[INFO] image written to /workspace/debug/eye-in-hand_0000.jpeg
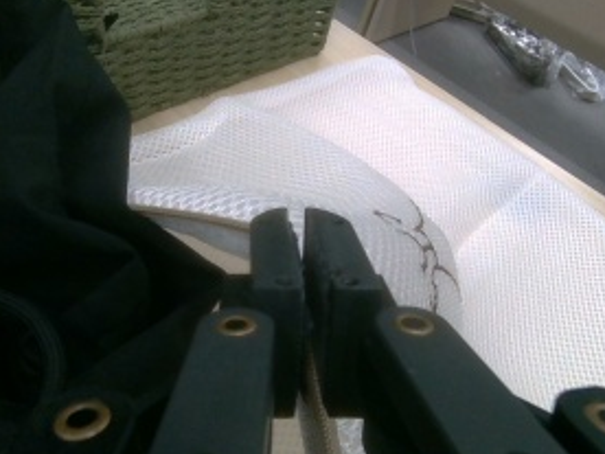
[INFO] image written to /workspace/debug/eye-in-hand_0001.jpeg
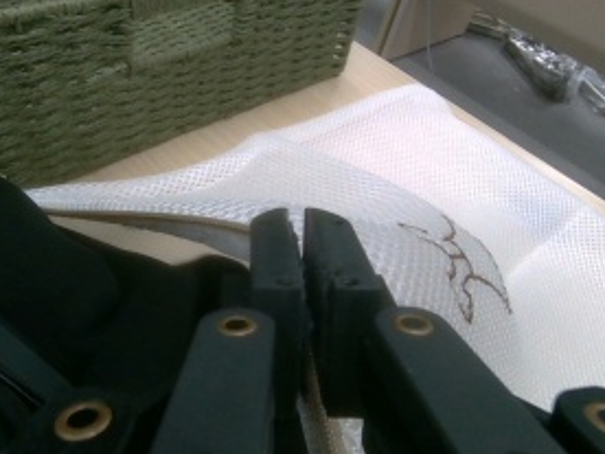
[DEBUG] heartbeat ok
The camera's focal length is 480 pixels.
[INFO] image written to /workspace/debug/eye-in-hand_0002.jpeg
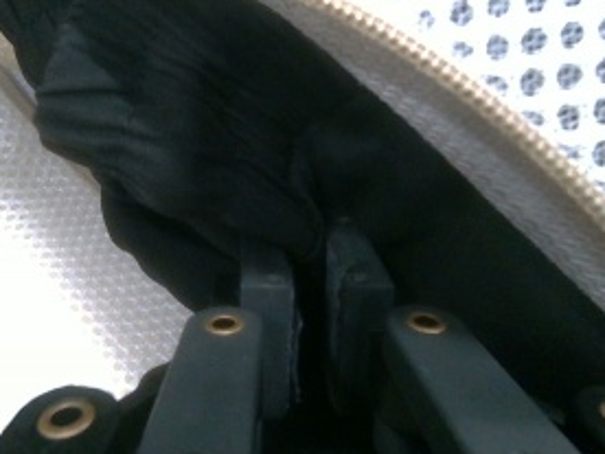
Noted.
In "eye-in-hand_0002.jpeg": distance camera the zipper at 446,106 62 mm
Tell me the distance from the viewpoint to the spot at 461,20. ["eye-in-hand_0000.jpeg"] 2245 mm
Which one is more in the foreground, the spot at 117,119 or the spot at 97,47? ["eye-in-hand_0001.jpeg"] the spot at 97,47
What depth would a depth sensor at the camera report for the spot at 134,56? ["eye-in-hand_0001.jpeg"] 285 mm
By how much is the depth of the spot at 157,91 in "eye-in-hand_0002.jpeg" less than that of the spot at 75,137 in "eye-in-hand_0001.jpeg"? 200 mm
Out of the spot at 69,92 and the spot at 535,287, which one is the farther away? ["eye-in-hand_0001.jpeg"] the spot at 535,287
